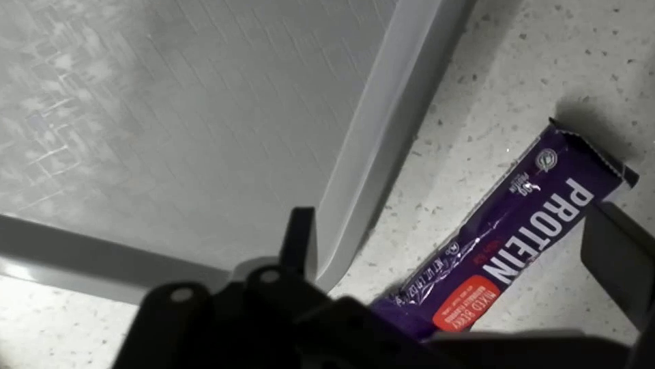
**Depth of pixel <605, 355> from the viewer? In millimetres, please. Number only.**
86

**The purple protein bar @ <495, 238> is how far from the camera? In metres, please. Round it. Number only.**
0.22

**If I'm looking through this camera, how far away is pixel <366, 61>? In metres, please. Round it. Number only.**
0.20

